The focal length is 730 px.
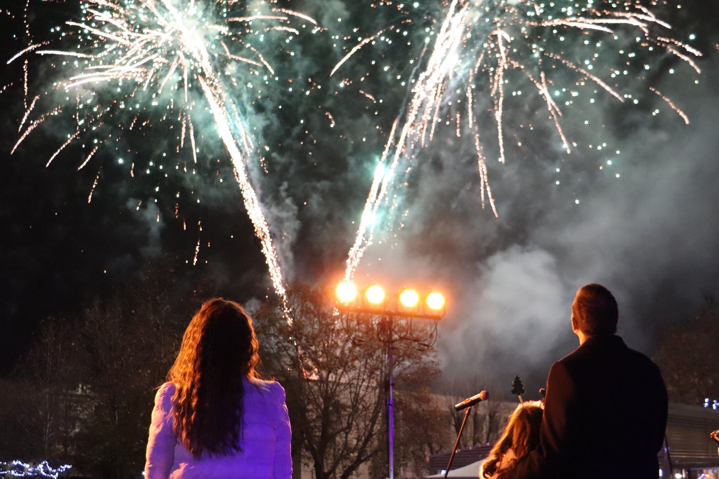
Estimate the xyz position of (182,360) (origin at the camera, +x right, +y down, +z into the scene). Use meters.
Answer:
(-0.70, 0.49, 2.95)

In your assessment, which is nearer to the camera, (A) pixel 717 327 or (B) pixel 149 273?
(B) pixel 149 273

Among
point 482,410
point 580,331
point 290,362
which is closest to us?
point 580,331

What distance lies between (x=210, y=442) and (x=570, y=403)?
52.9 inches

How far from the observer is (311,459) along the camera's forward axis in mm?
29611

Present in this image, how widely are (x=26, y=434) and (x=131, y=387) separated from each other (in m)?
10.8

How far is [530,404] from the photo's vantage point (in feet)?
10.9

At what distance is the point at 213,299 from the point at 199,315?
18cm

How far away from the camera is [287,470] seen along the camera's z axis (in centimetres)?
292

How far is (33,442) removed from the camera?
36.2 meters

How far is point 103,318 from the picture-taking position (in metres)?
33.1

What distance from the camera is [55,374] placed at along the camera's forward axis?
36.3 metres

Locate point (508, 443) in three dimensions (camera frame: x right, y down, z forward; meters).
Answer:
(0.71, 0.97, 3.42)

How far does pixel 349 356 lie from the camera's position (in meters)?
28.1

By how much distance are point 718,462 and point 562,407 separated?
24.5m

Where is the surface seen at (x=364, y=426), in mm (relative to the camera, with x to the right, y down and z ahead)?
(212, 7727, 29872)

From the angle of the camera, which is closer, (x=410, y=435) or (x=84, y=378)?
(x=410, y=435)

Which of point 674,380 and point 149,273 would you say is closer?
point 149,273

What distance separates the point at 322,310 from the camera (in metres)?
28.7

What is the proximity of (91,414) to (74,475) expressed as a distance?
2907 mm

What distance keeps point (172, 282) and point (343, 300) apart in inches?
947

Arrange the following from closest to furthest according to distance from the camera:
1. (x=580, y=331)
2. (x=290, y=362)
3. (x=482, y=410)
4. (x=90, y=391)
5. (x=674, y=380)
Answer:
(x=580, y=331) → (x=290, y=362) → (x=90, y=391) → (x=674, y=380) → (x=482, y=410)

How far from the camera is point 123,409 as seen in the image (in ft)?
99.3
